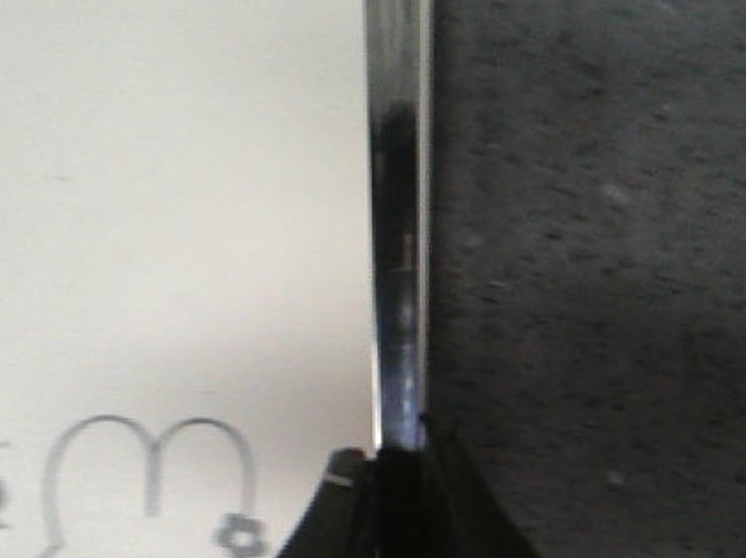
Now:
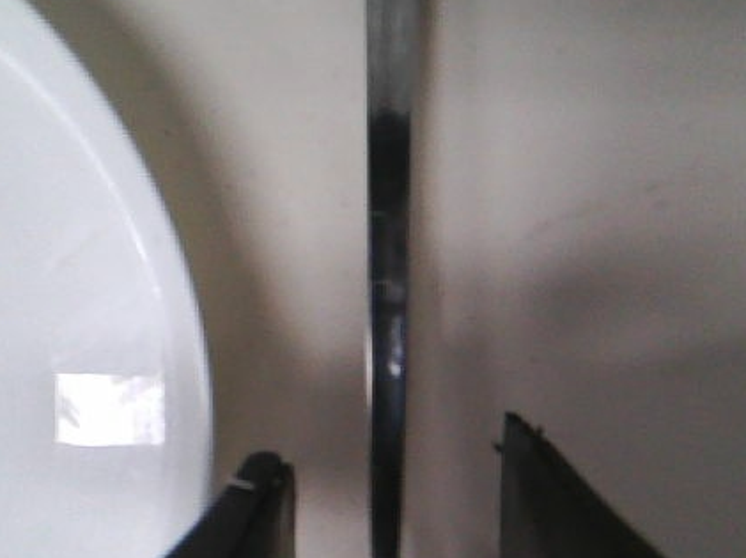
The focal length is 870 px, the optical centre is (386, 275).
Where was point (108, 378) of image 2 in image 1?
out of view
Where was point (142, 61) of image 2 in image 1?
out of view
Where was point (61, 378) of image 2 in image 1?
out of view
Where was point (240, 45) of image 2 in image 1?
out of view
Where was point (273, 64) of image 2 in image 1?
out of view
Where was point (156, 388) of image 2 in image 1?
out of view
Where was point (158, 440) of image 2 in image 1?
out of view
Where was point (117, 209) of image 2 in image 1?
out of view
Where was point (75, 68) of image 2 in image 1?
out of view
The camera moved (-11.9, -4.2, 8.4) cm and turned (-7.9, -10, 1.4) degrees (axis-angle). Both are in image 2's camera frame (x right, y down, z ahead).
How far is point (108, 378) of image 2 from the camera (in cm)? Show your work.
In image 1: out of view, so can't triangulate
Estimated depth ≈ 14.4 cm
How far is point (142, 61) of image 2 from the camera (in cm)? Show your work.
In image 1: out of view, so can't triangulate
Estimated depth ≈ 14.5 cm
